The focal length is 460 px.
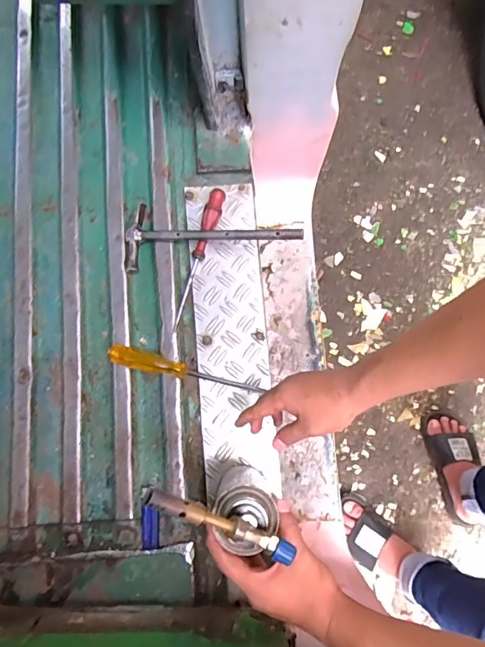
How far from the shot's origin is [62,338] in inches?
26.25

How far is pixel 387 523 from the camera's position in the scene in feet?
3.43

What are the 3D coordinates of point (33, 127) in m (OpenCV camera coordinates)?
(-0.324, -0.304, 0.718)

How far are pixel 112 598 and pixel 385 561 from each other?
2.014ft

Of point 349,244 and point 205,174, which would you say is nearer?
point 205,174

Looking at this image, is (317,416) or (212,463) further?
(212,463)

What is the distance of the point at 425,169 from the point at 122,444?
43.91 inches

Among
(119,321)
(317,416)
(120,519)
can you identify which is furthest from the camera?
(119,321)

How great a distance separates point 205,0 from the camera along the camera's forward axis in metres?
0.53

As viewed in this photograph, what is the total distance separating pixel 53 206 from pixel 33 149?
0.10 metres

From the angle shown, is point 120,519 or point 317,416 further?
point 120,519

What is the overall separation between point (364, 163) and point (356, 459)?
783 mm

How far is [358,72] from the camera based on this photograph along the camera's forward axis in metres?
1.35

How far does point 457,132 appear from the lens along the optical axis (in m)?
1.31

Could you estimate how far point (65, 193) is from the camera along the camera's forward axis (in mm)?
702

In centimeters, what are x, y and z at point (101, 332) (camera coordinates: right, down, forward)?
(-20.3, 1.3, 66.9)

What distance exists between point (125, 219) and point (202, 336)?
0.690ft

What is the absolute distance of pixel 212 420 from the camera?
2.090 ft

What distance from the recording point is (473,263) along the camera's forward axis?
3.978ft

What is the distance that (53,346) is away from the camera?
2.175 ft

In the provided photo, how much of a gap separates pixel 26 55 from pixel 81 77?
99 mm

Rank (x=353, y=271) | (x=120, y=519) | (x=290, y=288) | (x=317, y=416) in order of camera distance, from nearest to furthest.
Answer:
(x=317, y=416) < (x=120, y=519) < (x=290, y=288) < (x=353, y=271)

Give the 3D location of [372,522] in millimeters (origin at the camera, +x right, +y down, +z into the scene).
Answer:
(285, 434, 1013)
